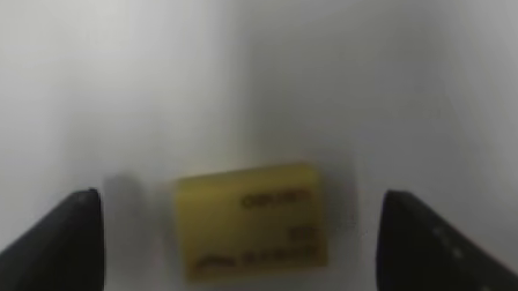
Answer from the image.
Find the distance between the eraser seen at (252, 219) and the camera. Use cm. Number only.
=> 12
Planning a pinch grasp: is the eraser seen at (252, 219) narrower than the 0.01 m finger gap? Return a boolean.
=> False
